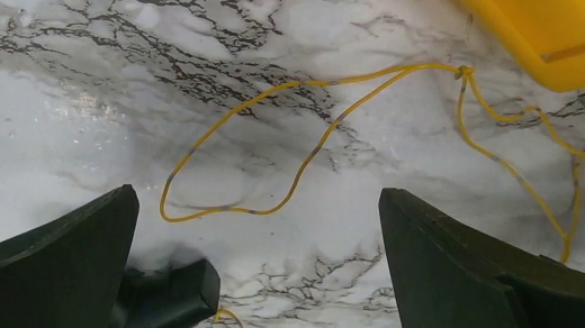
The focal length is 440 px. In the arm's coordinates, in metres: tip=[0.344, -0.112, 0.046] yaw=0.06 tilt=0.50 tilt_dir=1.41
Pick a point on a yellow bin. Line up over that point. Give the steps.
Yellow bin: pixel (563, 15)
Spot straight below the gripper: (254, 162)
Gap right in the picture ≈ 0.085 m
Gap up in the picture ≈ 0.061 m
Picture right, in the arm's axes = (cos(yaw), sin(yaw)) = (cos(0.06), sin(0.06)) = (0.998, 0.060)
Picture up, in the arm's axes = (-sin(yaw), cos(yaw)) = (-0.060, 0.998)
Move = gap right * picture right + gap up * picture up = 0.085 * (0.998, 0.060) + 0.061 * (-0.060, 0.998) = (0.081, 0.066) m
Goal = tip + move = (0.344, -0.112) + (0.081, 0.066) = (0.425, -0.046) m
Distance to move = sqrt(0.081^2 + 0.066^2) = 0.104 m
Already lined up (within 0.02 m)? 0.104 >= 0.02, so no
